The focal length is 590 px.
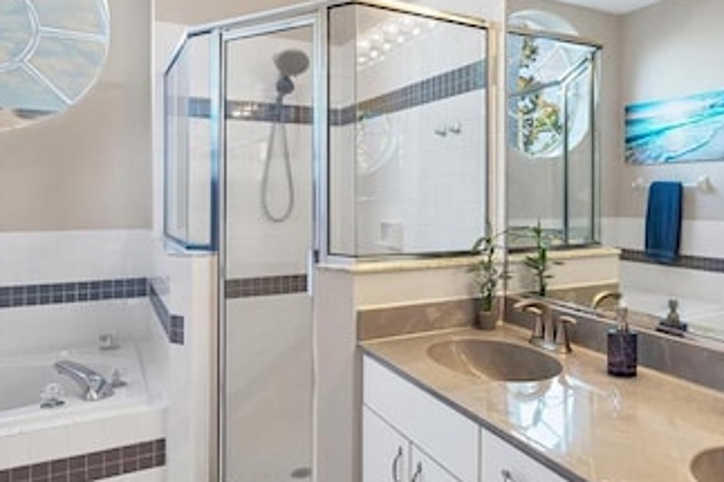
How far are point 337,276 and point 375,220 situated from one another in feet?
0.99

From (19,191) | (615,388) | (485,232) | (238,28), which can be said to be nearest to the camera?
(615,388)

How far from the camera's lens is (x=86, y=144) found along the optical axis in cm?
338

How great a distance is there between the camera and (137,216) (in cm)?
348

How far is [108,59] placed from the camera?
336 centimetres

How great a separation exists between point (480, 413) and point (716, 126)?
2.83ft

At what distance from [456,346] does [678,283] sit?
0.71 meters

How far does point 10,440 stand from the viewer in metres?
2.47

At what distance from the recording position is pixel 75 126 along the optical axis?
3.35m

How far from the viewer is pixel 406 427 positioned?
1.60 metres

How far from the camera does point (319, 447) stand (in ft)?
6.64

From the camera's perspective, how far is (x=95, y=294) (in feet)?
11.4

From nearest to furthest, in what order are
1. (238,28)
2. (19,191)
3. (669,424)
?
(669,424) < (238,28) < (19,191)

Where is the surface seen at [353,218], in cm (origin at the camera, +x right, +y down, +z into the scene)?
(-1, -8, 210)

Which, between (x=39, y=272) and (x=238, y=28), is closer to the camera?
(x=238, y=28)

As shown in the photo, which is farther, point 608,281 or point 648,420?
point 608,281

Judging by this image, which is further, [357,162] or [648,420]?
[357,162]

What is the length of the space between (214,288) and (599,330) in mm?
1580

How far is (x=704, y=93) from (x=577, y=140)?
488 mm

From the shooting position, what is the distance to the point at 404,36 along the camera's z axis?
2189 mm

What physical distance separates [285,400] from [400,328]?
0.94 metres

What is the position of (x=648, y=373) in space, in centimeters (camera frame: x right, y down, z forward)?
(75, 34, 145)

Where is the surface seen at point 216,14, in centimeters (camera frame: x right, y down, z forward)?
(-72, -119, 318)
